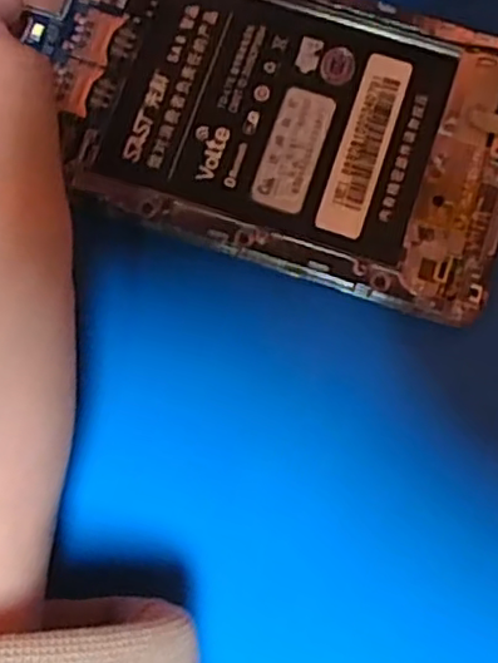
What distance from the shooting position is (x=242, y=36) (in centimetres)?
18.0

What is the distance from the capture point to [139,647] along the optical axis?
119 millimetres

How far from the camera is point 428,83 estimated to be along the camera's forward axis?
0.582ft

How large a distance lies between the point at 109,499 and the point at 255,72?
0.104m

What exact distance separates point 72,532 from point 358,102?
0.383 feet

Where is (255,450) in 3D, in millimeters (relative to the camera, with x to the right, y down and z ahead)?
(1, 27, 172)

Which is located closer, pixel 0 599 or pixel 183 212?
pixel 0 599

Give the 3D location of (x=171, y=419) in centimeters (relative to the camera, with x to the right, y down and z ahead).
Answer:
(-1.8, 2.0, 17.1)

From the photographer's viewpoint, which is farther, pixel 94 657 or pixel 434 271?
pixel 434 271

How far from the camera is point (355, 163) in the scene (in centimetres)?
17.4

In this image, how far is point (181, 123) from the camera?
0.176 m

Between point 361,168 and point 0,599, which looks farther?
point 361,168

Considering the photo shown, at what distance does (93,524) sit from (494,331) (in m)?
0.099

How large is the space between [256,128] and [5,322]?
0.080 meters

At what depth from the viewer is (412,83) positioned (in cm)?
17.8

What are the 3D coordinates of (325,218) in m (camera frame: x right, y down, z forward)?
(0.018, -0.026, 0.172)

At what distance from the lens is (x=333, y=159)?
0.574ft

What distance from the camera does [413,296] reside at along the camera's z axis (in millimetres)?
167

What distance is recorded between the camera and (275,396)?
6.83 inches
